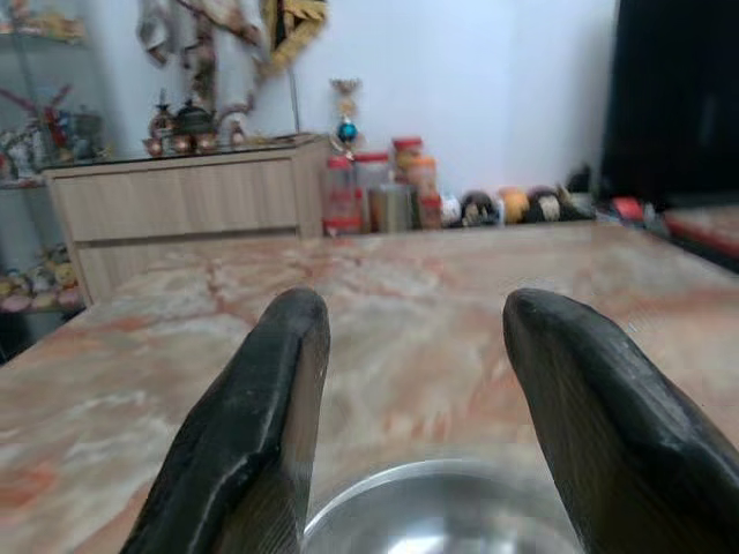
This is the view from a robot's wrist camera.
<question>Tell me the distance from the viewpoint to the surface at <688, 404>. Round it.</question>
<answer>6 centimetres</answer>
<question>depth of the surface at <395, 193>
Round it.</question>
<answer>125 centimetres</answer>
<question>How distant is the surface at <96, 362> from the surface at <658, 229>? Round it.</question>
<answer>101 centimetres</answer>
